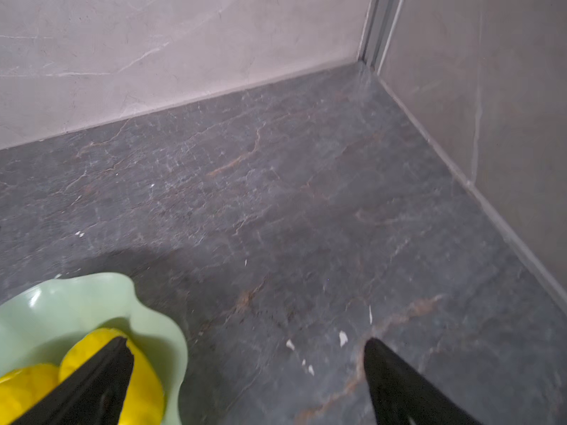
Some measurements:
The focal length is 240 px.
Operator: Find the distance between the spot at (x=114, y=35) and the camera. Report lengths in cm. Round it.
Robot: The spot at (x=114, y=35) sits about 31 centimetres away.
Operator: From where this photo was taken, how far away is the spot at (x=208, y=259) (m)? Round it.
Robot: Roughly 0.26 metres.
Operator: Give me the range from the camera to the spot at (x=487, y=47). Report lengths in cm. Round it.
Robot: About 28 centimetres from the camera.
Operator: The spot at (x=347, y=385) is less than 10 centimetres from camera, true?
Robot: no
